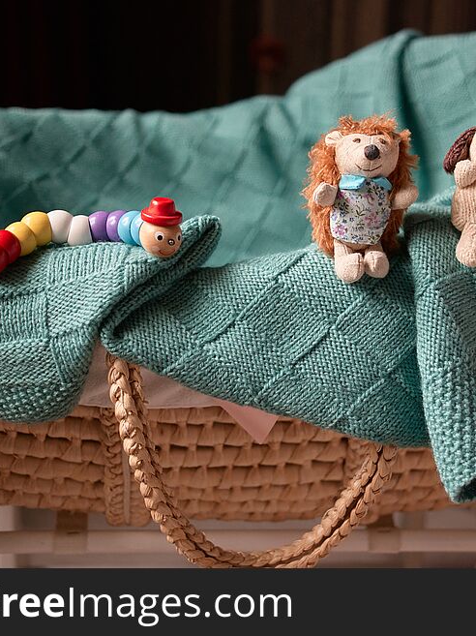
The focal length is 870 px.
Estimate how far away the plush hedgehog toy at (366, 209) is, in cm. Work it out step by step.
Edges: (351, 117), (351, 283)
Physical size ≈ 15.1 cm
Size in the image = 283 − 117 = 166 px
Depth = focal length × physical size ÷ size in the image = 870 × 15.1 ÷ 166 = 79.1 cm
